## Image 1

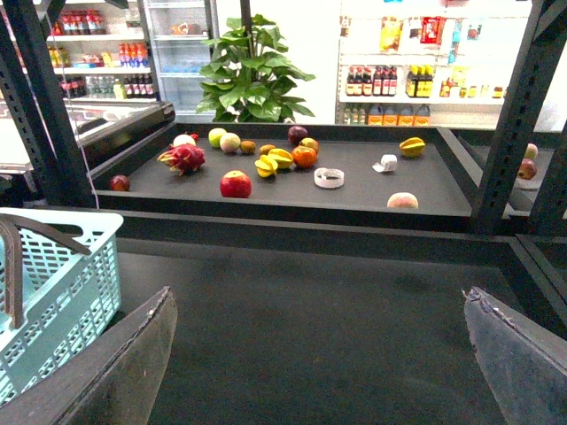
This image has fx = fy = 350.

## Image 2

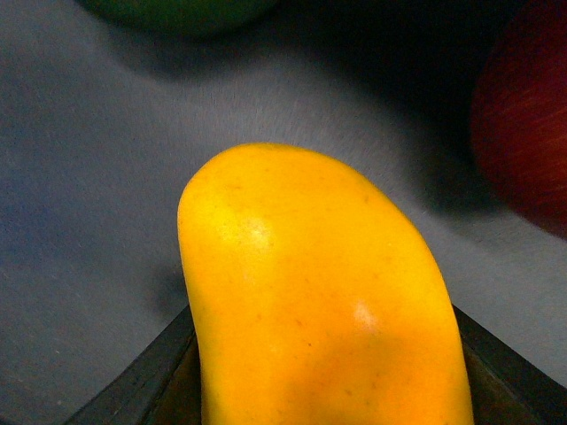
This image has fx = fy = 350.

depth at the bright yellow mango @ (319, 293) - 3 inches
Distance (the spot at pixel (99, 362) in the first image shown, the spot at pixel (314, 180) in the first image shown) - 45 inches
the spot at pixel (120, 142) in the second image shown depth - 5 inches
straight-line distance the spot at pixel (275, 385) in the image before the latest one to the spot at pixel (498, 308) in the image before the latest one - 21 inches
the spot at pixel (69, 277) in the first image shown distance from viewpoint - 20 inches
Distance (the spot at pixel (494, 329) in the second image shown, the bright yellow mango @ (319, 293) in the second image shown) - 4 inches
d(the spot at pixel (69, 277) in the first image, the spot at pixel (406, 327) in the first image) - 22 inches
